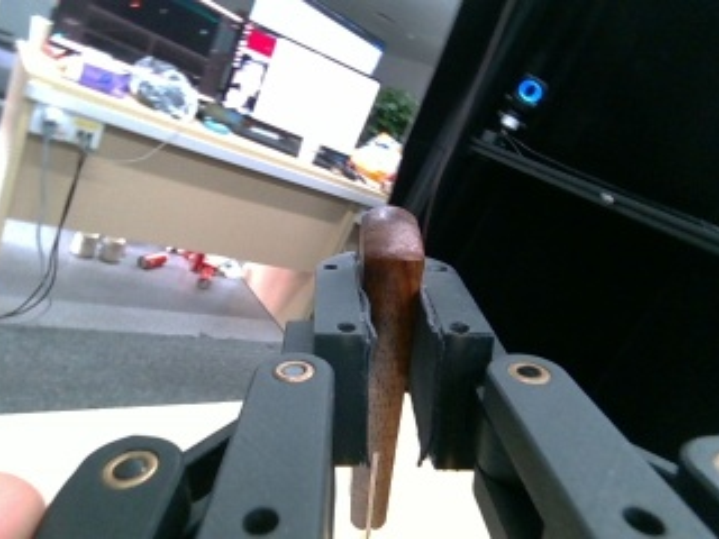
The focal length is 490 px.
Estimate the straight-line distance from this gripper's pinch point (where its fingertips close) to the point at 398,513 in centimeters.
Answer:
44.4

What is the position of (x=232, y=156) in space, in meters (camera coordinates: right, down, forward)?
(-0.416, -0.371, 1.577)

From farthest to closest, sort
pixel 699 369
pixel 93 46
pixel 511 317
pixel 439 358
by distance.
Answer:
pixel 93 46 → pixel 511 317 → pixel 699 369 → pixel 439 358

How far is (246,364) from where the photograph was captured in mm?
1825

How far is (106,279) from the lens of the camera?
6.365ft

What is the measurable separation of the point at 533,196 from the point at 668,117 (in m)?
0.356

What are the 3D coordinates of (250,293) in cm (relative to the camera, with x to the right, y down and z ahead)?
(-54.9, 11.8, 243.0)

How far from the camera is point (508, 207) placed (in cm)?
143.5

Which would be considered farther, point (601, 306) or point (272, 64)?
point (272, 64)

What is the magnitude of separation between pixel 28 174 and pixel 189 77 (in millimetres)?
716

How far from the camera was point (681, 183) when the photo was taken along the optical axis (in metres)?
1.142

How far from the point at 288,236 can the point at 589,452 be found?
186.9 centimetres

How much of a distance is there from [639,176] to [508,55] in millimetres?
503

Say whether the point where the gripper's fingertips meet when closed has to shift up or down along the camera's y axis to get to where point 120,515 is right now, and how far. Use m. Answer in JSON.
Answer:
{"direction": "down", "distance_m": 0.018}

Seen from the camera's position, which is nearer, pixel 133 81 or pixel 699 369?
pixel 699 369

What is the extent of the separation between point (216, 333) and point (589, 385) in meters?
1.347

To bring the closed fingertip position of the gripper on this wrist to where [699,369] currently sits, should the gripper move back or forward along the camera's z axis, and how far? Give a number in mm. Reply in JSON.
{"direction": "forward", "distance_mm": 931}

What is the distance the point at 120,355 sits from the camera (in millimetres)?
1547

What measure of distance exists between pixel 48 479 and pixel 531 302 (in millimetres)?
1213

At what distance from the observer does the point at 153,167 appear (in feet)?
4.813

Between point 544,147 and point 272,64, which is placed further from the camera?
point 272,64

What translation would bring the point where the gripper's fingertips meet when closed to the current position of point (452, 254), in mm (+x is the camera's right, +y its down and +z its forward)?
(289, -54, 1449)

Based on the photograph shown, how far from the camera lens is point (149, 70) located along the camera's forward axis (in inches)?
59.80

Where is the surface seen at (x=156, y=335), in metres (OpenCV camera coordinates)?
(-0.739, 0.240, 1.736)

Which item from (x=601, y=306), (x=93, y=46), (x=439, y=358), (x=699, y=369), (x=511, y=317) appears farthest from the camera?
(x=93, y=46)

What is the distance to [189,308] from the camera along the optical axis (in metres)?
2.023

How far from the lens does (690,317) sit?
1069 millimetres
